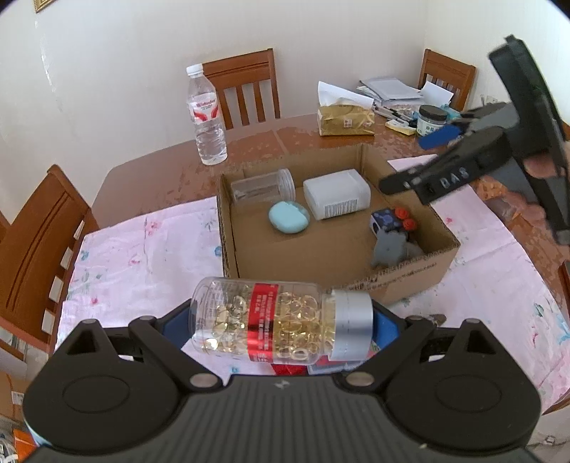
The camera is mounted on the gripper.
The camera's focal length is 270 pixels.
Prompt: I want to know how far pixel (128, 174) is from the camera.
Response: 594 millimetres

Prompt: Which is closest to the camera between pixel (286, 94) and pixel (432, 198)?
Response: pixel (432, 198)

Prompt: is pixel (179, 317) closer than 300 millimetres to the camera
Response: yep

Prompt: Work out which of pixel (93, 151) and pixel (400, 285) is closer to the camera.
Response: pixel (400, 285)

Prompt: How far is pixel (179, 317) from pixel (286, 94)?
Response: 1381 millimetres

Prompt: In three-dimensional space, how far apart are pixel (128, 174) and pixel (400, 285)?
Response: 660 millimetres

